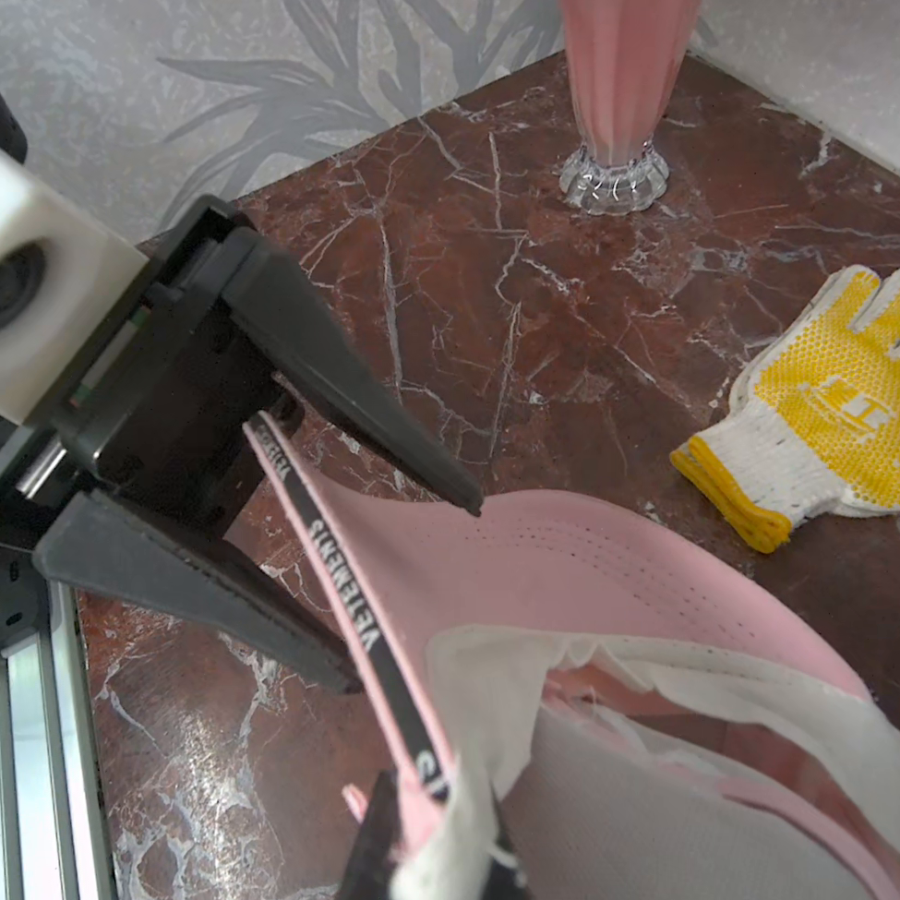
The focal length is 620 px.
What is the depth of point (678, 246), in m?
0.510
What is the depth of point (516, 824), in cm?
12.4
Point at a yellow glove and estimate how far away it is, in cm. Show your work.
Pixel: (876, 376)
Edges: (823, 287), (886, 512)
Size in pixels = √((886 - 823)² + (512 - 287)²) = 234 px
Physical size ≈ 15.5 cm
Distance = focal length · physical size / size in pixels = 620 · 15.5 / 234 = 41.1 cm
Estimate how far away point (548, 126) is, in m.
0.623
